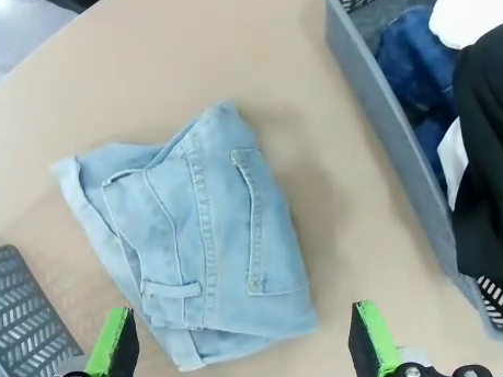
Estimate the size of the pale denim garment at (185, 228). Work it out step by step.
True size ≈ 21.5 cm
Edge pixels: (155, 146), (233, 358)
Apparent size = sqrt((233 - 155)^2 + (358 - 146)^2) = 226 px
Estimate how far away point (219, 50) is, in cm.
36.9
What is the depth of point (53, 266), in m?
0.417
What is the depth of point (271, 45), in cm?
36.1
